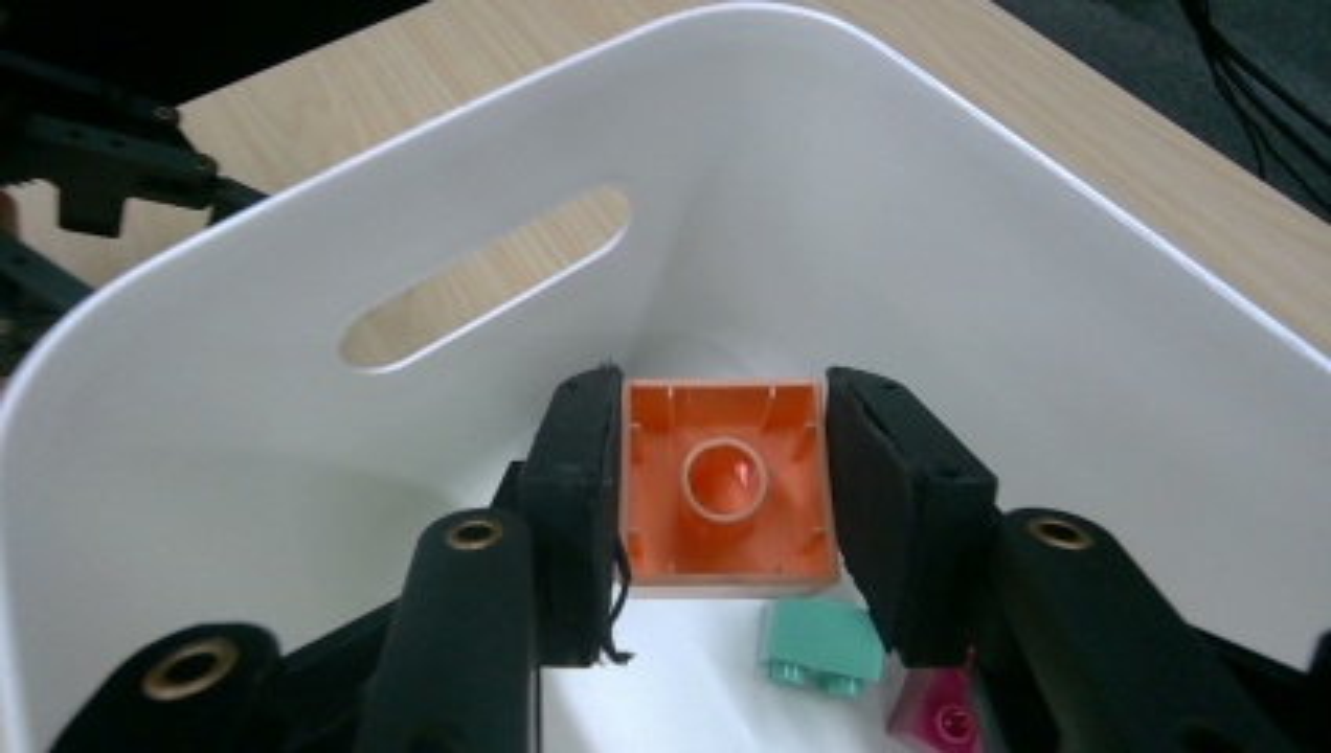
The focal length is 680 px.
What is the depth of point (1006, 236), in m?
0.14
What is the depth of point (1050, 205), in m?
0.13
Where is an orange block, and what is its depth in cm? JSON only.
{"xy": [726, 534], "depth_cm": 9.9}
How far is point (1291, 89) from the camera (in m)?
1.26
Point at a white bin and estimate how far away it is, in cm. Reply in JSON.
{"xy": [858, 233], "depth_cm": 17.8}
